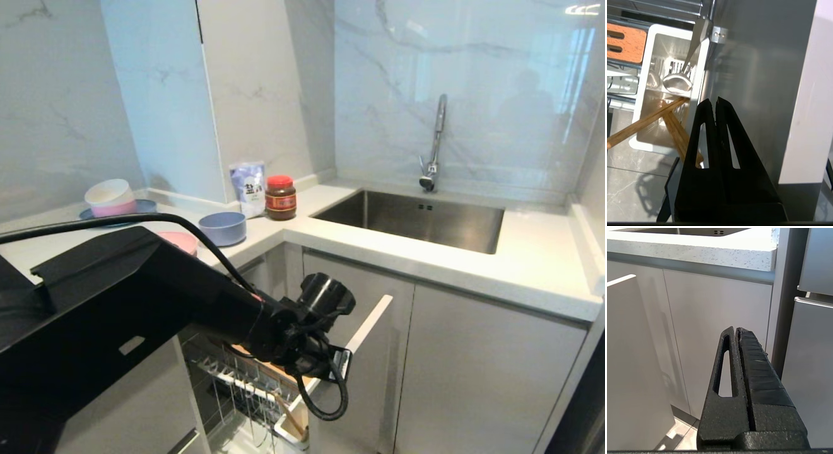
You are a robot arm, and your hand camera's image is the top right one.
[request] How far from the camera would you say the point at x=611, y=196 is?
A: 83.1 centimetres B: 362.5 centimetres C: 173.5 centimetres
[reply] A: 83.1 centimetres
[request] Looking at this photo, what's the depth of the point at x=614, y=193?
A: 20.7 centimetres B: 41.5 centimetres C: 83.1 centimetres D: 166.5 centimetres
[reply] C: 83.1 centimetres
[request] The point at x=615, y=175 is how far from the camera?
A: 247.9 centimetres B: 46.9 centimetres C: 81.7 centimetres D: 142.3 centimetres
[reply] C: 81.7 centimetres
